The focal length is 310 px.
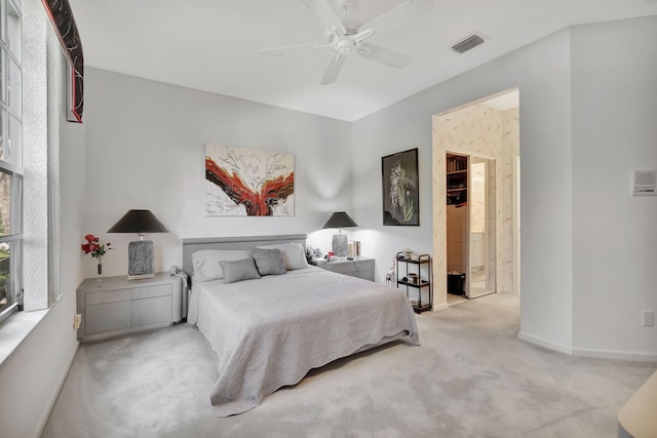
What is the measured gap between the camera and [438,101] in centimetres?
390

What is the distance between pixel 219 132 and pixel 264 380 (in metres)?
3.22

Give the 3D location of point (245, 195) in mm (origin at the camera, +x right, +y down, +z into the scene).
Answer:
(-1156, -330, 4309)

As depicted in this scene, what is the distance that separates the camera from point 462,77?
143 inches

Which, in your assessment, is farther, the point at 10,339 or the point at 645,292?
the point at 645,292

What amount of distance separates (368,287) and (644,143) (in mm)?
2661

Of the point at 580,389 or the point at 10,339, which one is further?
the point at 580,389

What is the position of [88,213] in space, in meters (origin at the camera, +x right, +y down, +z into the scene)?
(-2.64, -0.06, 3.39)

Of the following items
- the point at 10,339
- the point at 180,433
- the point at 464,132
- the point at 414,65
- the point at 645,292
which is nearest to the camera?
the point at 10,339

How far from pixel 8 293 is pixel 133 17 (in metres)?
2.26

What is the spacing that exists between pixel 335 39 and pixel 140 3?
5.17 feet

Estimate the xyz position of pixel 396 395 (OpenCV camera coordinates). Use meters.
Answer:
(0.47, 1.22, 2.14)

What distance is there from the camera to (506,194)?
498 centimetres

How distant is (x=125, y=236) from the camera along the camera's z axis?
11.7 ft

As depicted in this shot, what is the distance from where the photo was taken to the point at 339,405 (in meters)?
2.02

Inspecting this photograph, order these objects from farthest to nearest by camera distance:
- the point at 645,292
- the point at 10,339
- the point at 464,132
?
the point at 464,132
the point at 645,292
the point at 10,339

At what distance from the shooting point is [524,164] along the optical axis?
10.2 ft

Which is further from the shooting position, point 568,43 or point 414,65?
point 414,65

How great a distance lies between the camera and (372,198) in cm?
497

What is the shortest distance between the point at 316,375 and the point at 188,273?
218cm

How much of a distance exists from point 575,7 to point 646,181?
1549mm

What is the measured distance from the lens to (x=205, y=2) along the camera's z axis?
2.37 m

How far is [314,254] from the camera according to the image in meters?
4.73
